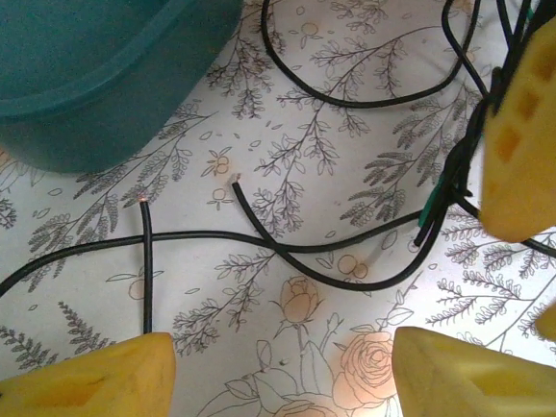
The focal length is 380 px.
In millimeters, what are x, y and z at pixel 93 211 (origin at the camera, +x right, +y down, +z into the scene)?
(-79, 1, 160)

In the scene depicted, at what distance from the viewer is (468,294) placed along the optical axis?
0.531 ft

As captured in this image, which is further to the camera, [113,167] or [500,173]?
[113,167]

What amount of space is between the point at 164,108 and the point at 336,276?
0.101 meters

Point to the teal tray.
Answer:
(81, 67)

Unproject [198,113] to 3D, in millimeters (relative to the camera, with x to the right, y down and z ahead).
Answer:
(-38, -46, 181)

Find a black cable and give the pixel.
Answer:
[254,238]

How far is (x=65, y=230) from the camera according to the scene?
0.156 m

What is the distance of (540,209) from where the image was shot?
10.9 cm

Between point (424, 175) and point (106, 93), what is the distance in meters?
0.141

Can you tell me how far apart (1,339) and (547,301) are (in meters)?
0.226

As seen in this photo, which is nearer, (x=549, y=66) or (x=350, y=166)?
(x=549, y=66)

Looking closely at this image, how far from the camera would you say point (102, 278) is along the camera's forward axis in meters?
0.151

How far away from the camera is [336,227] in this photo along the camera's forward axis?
0.548 feet

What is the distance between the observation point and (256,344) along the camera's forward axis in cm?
14.7

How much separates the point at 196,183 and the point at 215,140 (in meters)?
0.024

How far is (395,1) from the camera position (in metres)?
0.218

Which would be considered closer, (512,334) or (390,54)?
(512,334)

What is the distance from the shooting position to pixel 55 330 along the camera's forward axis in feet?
0.468
